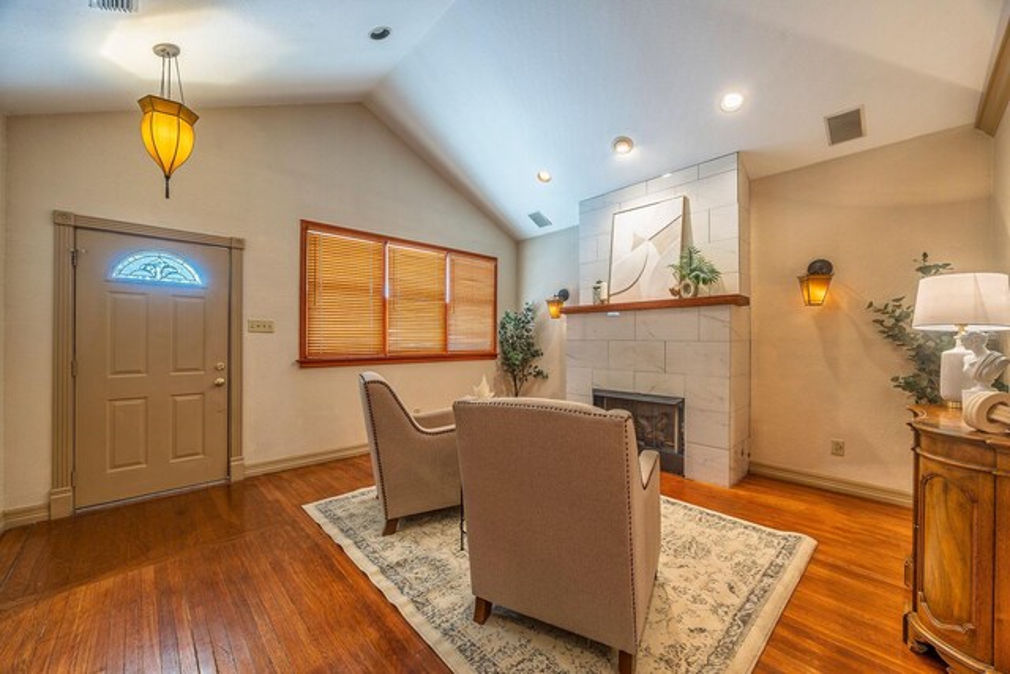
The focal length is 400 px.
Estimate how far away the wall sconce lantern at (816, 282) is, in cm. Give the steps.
Edges: (822, 258), (809, 306)
True span ≈ 40.9 cm
Apparent span = √((822 - 809)² + (306 - 258)²) = 50 px
Depth = focal length · true span / apparent span = 400 · 40.9 / 50 = 327.2 cm
